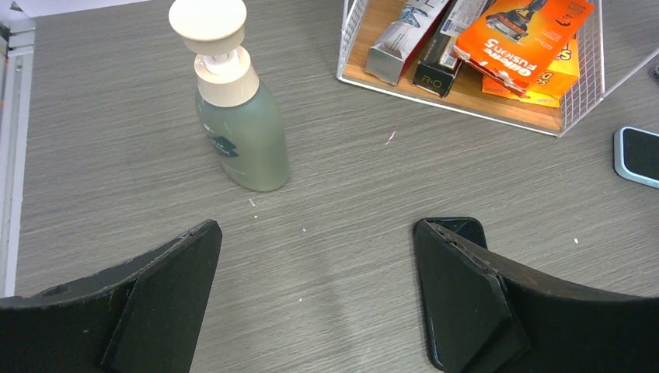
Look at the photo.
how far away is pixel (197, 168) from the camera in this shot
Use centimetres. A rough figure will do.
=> About 39 cm
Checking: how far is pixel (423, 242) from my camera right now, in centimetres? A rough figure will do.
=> About 14 cm
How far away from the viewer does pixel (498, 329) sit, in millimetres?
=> About 81 mm
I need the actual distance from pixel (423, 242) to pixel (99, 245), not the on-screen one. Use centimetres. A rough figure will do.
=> About 36 cm
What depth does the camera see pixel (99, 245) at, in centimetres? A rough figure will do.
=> About 35 cm
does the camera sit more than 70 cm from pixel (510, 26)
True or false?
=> False
